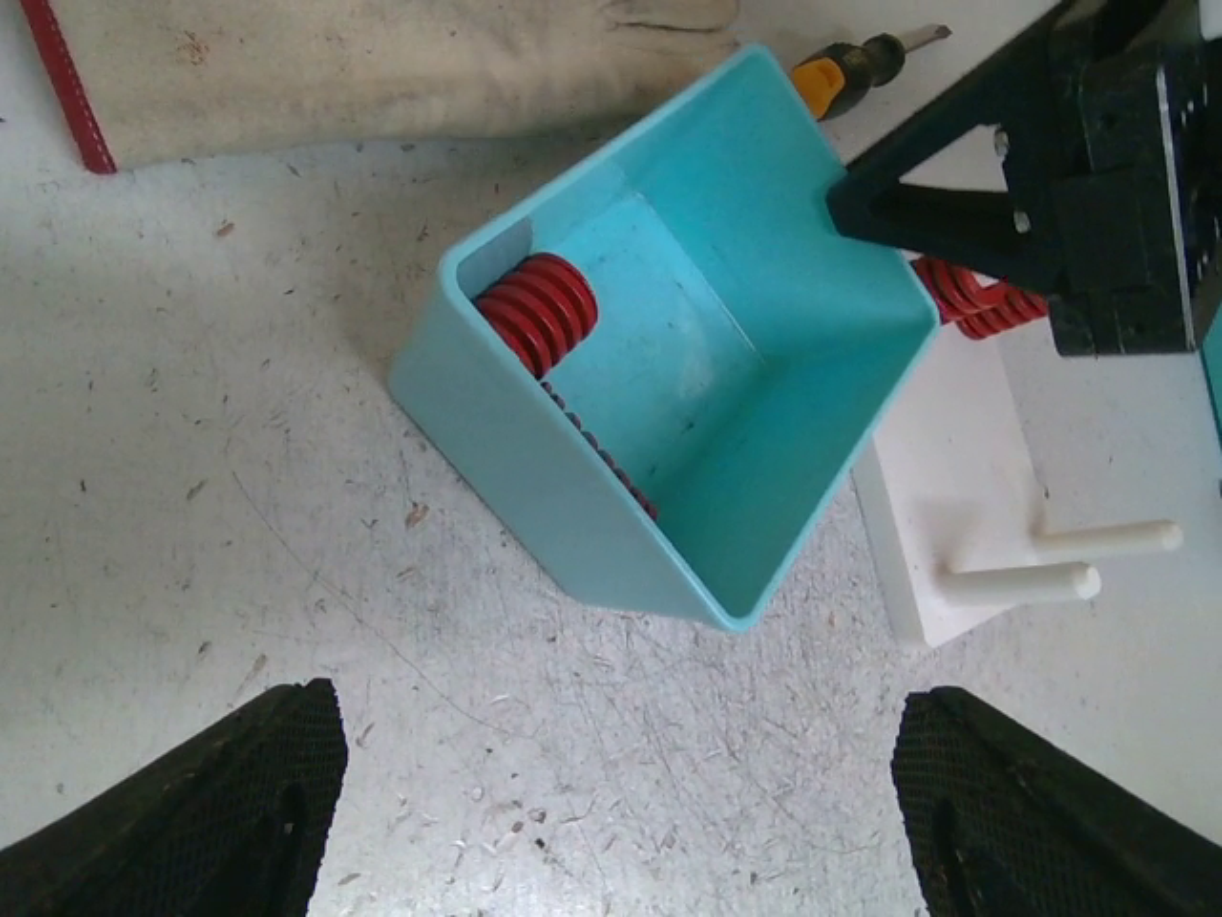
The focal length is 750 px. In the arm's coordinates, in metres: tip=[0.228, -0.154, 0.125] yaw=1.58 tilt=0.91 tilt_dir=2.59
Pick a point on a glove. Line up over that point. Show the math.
Glove: pixel (172, 77)
Where the gripper would land: (369, 707)
Offset right in the image ≈ -0.068 m
Offset up in the image ≈ 0.150 m
Image right, in the arm's axes = (cos(yaw), sin(yaw)) = (cos(1.58), sin(1.58)) = (-0.009, 1.000)
Image up, in the arm's axes = (-sin(yaw), cos(yaw)) = (-1.000, -0.009)
Move = offset right × image right + offset up × image up = -0.068 × (-0.009, 1.000) + 0.150 × (-1.000, -0.009) = (-0.149, -0.069) m
Goal = tip + move = (0.228, -0.154) + (-0.149, -0.069) = (0.079, -0.223) m
Distance to move = √((-0.149)² + (-0.069)²) = 0.164 m
Lined up before the move (within 0.02 m)? 0.164 ≥ 0.02, so no
